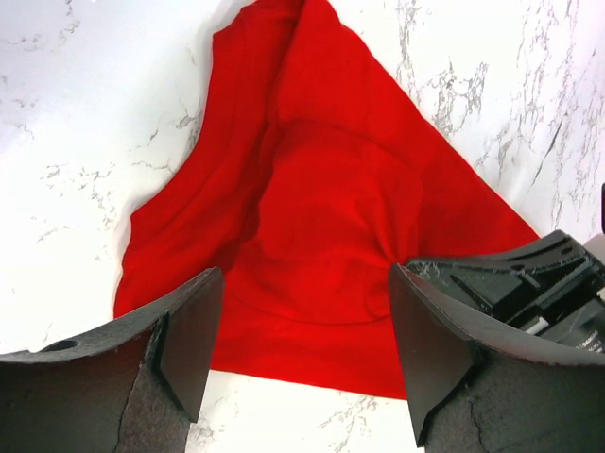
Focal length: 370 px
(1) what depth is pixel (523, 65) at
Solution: Approximately 38.8 cm.
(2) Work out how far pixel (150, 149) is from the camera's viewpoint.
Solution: Estimated at 23.4 cm.
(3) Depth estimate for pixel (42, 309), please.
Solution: I'd say 22.2 cm.
